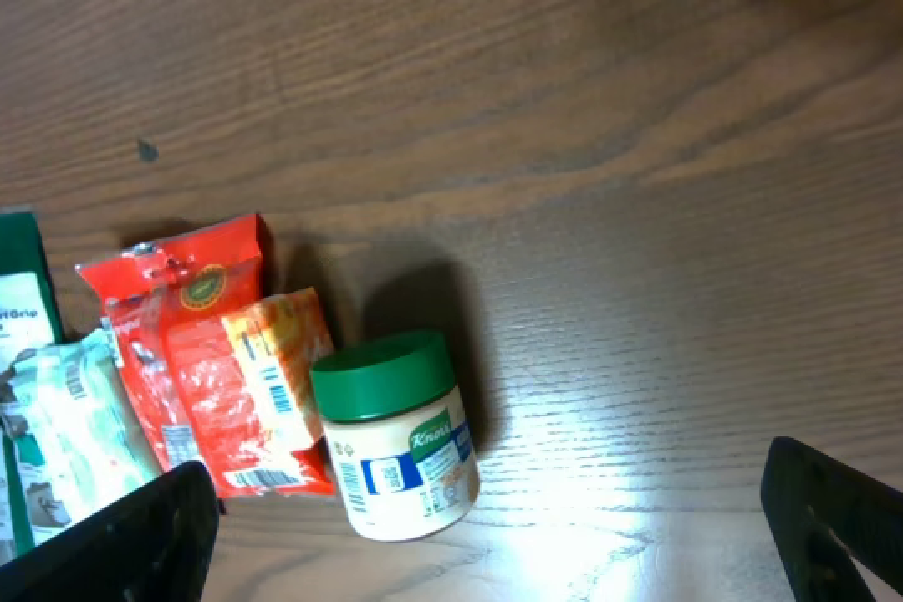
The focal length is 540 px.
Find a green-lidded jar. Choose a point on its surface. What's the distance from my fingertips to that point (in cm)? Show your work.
Where the fingertips would meet: at (473, 498), depth: about 9.5 cm
Green-lidded jar: at (385, 383), depth: about 23.2 cm
Ahead = object depth - fingertip depth = 23.2 - 9.5 = 13.7 cm
Right of the fingertips: about -3.8 cm
Down from the fingertips: about 0.1 cm
Straight-line distance = sqrt(ahead^2 + right^2 + down^2) = sqrt(13.7^2 + (-3.8)^2 + 0.1^2) = 14.2 cm
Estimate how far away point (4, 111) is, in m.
0.336
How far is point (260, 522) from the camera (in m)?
0.348
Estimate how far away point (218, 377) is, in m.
0.280
